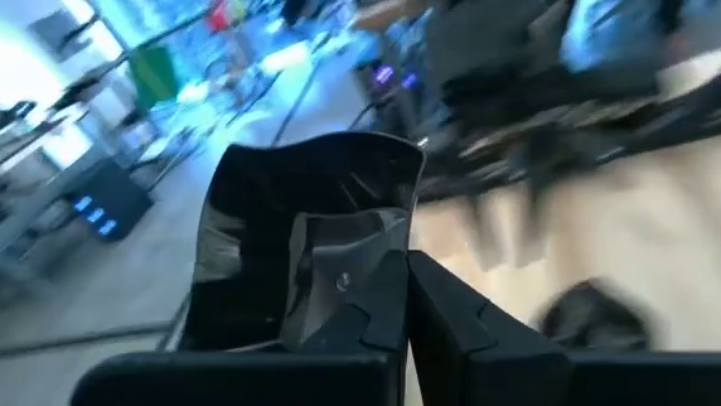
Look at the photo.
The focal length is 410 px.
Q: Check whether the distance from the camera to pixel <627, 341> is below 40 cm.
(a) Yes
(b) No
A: (a)
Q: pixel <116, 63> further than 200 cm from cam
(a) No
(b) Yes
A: (b)
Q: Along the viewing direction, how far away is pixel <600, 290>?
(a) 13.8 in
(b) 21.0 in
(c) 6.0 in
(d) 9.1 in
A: (a)
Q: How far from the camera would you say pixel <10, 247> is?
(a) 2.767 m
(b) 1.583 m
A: (a)
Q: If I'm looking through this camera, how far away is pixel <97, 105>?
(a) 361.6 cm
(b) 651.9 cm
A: (a)
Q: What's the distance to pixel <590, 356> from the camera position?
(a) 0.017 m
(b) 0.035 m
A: (b)
